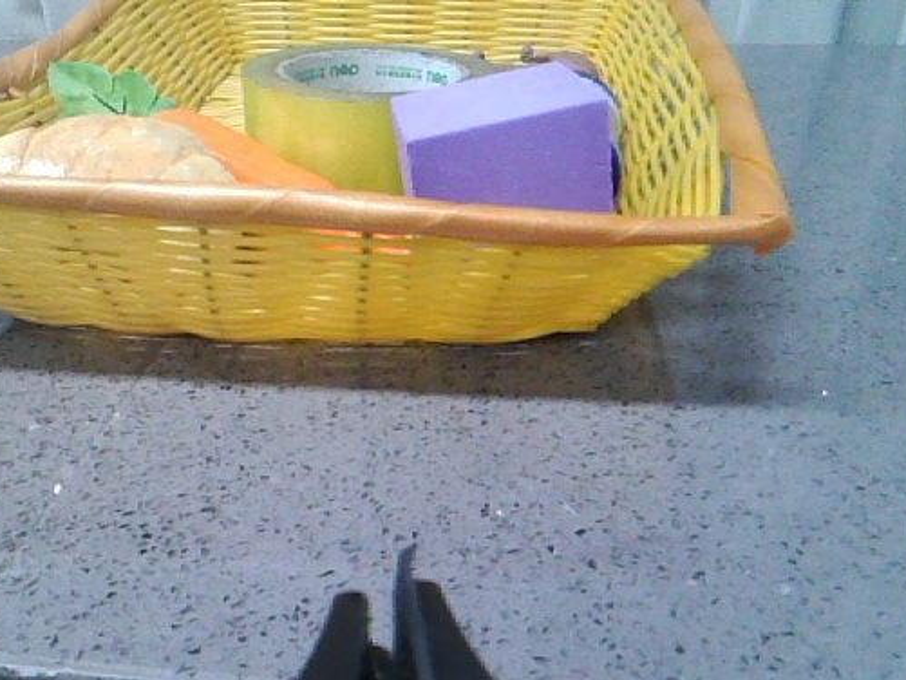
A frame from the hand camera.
1. For reaching the purple block at pixel (x=516, y=136), does the yellow basket at pixel (x=230, y=263) go up or down in the picture?
[A] up [B] down
[A] up
2. Relative to the purple block at pixel (x=516, y=136), is the gripper on the left side?
[A] No [B] Yes
[B] Yes
3. When the tape is moved to the purple block at pixel (x=516, y=136), does it go right or left in the photo?
[A] left [B] right
[B] right
4. in the photo, which way should the gripper shift sideways to get out of the way of the yellow basket at pixel (x=230, y=263)?
[A] left [B] right
[B] right
5. Relative to the photo, should the tape be pushed down or up so it arrives at the yellow basket at pixel (x=230, y=263)?
[A] up [B] down
[B] down
